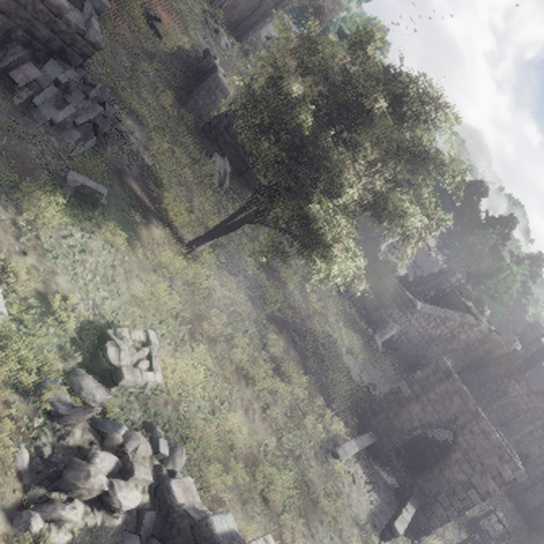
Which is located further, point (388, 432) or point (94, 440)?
point (388, 432)

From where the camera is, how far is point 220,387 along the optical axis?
1555cm

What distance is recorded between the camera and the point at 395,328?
122 feet

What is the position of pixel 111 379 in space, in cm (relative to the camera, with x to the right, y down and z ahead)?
(-342, 235, 1157)

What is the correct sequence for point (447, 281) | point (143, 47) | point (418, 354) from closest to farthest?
point (143, 47) → point (418, 354) → point (447, 281)

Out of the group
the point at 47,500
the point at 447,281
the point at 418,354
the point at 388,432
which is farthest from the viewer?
the point at 447,281

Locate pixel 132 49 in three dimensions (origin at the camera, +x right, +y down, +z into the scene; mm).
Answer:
(-6209, -10086, 24568)

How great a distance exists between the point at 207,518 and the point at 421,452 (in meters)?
20.8

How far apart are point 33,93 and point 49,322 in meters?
7.79

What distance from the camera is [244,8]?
155 ft

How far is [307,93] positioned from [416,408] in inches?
604

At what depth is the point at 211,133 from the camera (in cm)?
2785

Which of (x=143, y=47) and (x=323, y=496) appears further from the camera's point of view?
(x=143, y=47)

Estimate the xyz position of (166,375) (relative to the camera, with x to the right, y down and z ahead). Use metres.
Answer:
(-2.63, 2.68, 13.52)

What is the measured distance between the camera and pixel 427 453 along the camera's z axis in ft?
90.4

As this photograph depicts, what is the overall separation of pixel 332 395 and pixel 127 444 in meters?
12.0

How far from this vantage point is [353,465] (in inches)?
746

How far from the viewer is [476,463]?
71.0 feet

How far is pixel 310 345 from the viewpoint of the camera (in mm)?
22434

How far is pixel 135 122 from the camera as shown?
20.7 m

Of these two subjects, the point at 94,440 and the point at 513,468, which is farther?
the point at 513,468

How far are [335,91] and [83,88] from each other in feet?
26.2

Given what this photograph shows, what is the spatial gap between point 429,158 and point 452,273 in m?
35.7
